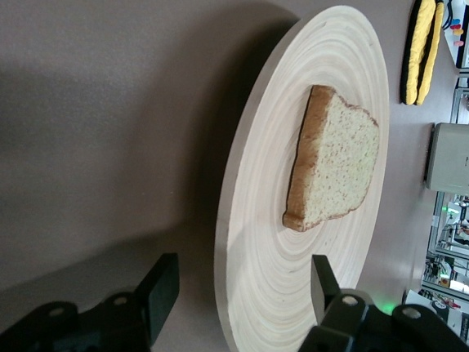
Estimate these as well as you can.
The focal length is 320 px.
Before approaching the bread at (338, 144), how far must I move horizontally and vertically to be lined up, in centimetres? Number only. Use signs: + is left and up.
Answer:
-7.6, +6.6
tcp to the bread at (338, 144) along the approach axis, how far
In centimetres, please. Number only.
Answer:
12.2
